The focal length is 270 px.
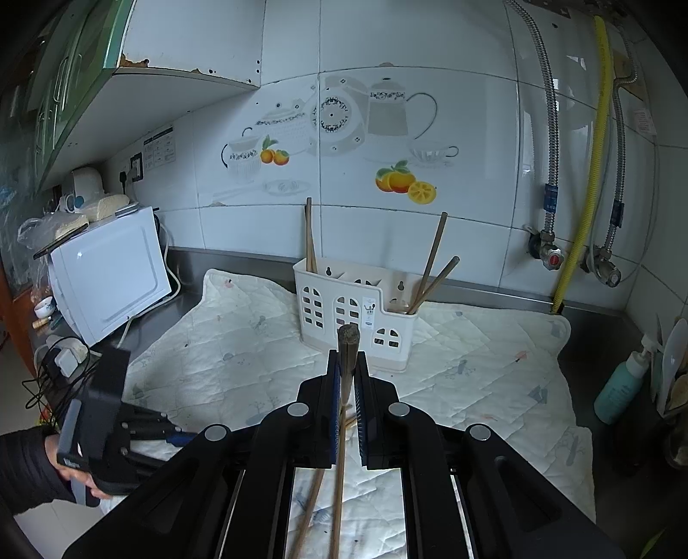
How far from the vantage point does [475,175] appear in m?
0.34

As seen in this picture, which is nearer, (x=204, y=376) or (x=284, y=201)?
(x=204, y=376)

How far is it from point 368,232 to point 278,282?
212 mm

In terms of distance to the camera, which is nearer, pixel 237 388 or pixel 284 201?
pixel 237 388

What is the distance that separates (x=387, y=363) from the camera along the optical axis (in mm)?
398

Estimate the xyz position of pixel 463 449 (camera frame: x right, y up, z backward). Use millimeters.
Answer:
(35, -46, -61)

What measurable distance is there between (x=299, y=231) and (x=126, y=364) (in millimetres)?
389

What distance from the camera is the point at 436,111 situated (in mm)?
318

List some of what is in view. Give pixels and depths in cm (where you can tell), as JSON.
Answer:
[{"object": "white microwave", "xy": [108, 275]}, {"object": "white utensil holder", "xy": [353, 314], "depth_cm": 38.0}, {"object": "chopstick", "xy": [347, 344]}, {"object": "teal bottle", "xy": [619, 383]}]

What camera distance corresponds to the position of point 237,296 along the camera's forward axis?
56.3 cm

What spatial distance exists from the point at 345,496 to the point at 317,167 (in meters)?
0.48

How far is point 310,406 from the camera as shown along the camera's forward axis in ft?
0.26

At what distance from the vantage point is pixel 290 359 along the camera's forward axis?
0.42 meters

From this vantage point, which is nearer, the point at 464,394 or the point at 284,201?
the point at 464,394

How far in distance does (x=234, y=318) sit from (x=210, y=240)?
21.7 centimetres

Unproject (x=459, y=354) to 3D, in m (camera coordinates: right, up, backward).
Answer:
(0.203, -0.109, -0.422)

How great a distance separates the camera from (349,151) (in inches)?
15.50

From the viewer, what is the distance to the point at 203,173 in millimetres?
505
